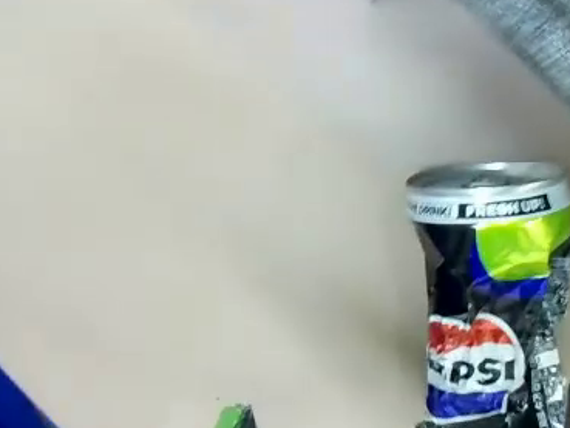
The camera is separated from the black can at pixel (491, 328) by 7 in.
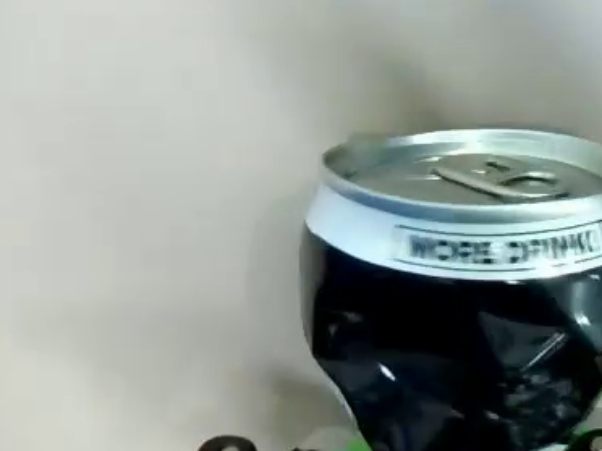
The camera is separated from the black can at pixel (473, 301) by 3 in.
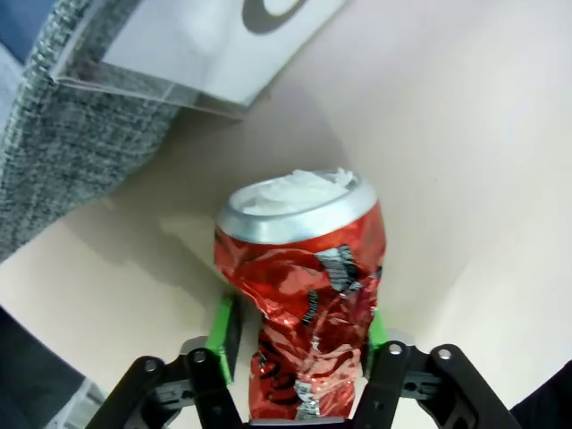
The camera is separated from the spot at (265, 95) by 5 in.
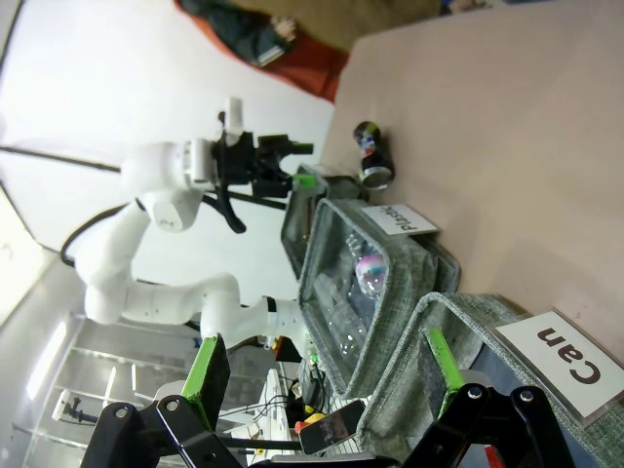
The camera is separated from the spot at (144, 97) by 47 in.
